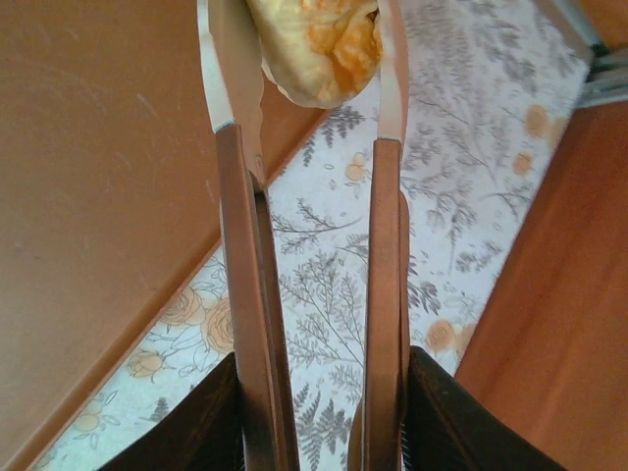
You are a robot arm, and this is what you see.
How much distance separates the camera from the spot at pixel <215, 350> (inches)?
9.6in.
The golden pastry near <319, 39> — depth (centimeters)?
10.6cm.
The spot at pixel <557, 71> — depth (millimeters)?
330mm.
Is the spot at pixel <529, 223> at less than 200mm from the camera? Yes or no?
No.
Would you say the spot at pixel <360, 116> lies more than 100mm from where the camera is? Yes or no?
Yes.
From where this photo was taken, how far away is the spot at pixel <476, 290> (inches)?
12.9in.
